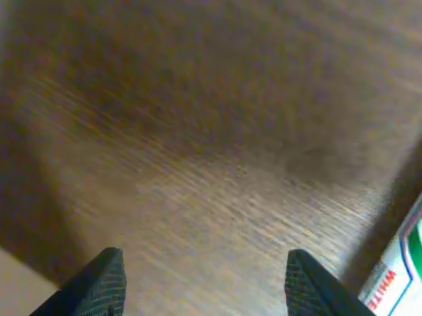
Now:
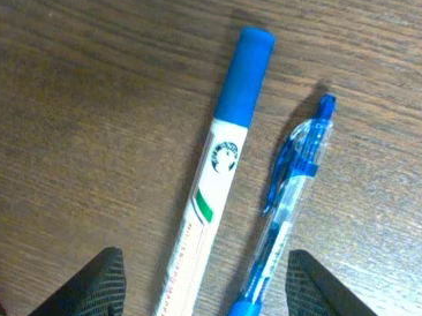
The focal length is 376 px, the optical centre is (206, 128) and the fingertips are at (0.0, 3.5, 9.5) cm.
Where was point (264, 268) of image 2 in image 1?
out of view
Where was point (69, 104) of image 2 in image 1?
[241, 76]
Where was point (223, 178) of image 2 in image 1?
out of view
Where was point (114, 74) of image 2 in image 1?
[315, 47]
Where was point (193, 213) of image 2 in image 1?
[400, 258]
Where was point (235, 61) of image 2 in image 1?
out of view
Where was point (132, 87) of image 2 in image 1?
[339, 68]
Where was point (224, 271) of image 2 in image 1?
out of view
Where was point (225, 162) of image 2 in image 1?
out of view
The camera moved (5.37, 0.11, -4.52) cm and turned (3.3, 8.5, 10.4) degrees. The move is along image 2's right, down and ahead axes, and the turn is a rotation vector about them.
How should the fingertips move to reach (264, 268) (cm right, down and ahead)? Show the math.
Match in image 1: out of view, so can't triangulate
Depth ≈ 15.0 cm
Right of the camera = (x - centre x) * depth / focal length = (264 - 206) * 15.0 / 376 = 2.3 cm
Down from the camera = (y - centre y) * depth / focal length = (268 - 128) * 15.0 / 376 = 5.6 cm
Offset = (right, down, depth) - fingertips = (2.3, 5.6, 15.0) - (0.0, 3.5, 9.5) = (2.3, 2.1, 5.5) cm
Between the fingers? no
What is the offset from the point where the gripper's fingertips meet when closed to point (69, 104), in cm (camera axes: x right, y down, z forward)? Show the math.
Match in image 1: (241, 76)
Lens distortion: small
With the camera's turn undone = (241, 76) rotated by (-3.3, -8.5, -10.4) degrees = (177, 98)
Shift in x = 177 - 69 = 108 px
Pixels from centre = 177 - 206 = -29 px
Depth = (focal length * move right - pixels from centre * move ahead) / shift = (376 * 5.37 - (-29) * (-4.52)) / 108 = (2019.12 - 131.08) / 108 = 1888.04 / 108 = 17.5 cm
Right of the camera = (x - centre x) * depth / focal length = (69 - 206) * 17.5 / 376 = -6.4 cm
Down from the camera = (y - centre y) * depth / focal length = (104 - 128) * 17.5 / 376 = -1.1 cm
Offset = (right, down, depth) - fingertips = (-6.4, -1.1, 17.5) - (0.0, 3.5, 9.5) = (-6.4, -4.6, 8.0) cm
Between the fingers? no
